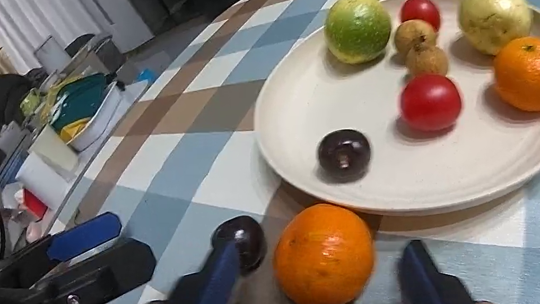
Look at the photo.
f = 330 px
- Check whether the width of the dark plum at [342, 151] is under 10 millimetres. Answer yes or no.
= no
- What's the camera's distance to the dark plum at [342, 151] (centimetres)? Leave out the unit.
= 15.0
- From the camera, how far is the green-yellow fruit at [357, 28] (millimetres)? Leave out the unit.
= 197
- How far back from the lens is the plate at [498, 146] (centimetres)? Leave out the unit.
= 14.0
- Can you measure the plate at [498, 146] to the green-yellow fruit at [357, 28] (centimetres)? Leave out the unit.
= 11.5
